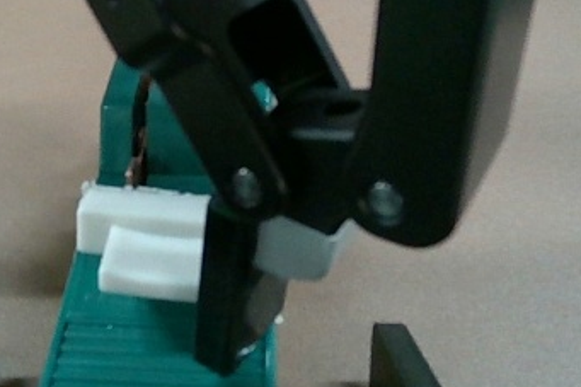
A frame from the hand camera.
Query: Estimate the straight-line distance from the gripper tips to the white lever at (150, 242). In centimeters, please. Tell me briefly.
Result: I estimate 5.6 cm.
